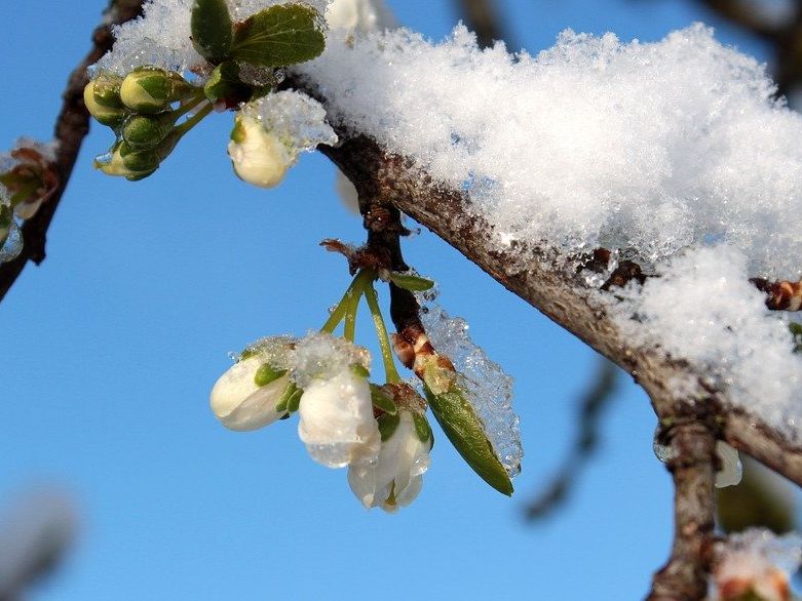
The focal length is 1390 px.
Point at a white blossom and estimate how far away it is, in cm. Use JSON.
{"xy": [276, 135], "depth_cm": 12.2}
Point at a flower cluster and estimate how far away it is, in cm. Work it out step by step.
Pixel: (332, 411)
Edges: (239, 358), (426, 467)
Size in the image = √((426 − 239)² + (467 − 358)²) = 216 px
Actual size ≈ 1.9 cm
Depth = focal length × actual size / size in the image = 1390 × 1.9 / 216 = 12.2 cm
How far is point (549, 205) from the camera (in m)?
0.12
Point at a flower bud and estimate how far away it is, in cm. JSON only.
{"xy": [394, 463], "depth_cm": 12.6}
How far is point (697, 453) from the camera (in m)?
0.10
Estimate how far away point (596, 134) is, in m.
0.12
